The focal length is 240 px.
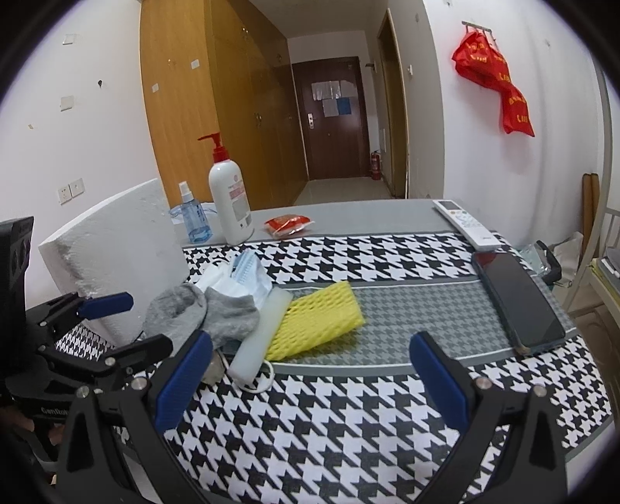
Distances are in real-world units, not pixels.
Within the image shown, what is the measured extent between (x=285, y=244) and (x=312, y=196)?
2.839m

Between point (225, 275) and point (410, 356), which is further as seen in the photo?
point (225, 275)

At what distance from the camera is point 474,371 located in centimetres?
14.9

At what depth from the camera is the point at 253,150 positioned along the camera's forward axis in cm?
172.2

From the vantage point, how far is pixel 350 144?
3.395m

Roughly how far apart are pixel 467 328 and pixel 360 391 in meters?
0.123

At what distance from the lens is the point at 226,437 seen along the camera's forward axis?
0.138 meters

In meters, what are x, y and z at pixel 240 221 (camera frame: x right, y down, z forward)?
(-0.122, -0.074, 0.395)

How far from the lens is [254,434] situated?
140 mm

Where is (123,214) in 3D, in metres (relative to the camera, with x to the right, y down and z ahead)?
(-0.223, -0.059, 0.213)

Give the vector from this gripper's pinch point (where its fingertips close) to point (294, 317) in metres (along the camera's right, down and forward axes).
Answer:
(-0.017, 0.015, 0.096)

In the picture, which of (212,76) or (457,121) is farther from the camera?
(212,76)

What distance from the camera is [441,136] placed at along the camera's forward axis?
1.001 m

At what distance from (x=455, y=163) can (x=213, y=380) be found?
137.1 cm

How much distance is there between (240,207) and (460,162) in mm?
1209

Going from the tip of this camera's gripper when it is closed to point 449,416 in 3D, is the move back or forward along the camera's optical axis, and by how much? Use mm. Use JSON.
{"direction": "back", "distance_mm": 67}

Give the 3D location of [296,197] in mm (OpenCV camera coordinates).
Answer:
(-182, -877, 3076)

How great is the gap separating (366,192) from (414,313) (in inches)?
116.23

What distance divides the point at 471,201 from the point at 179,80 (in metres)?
1.973

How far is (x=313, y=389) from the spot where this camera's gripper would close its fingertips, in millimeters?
75

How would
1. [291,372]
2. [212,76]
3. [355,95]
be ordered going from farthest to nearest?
[355,95]
[212,76]
[291,372]

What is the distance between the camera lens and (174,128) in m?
1.217

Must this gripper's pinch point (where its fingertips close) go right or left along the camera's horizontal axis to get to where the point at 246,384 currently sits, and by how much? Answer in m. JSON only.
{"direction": "left", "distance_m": 0.056}

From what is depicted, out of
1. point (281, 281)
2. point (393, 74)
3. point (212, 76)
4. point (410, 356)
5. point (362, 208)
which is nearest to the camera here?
point (410, 356)

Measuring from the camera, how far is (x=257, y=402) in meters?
0.165

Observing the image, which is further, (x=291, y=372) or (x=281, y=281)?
(x=281, y=281)

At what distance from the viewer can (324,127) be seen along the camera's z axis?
10.844ft
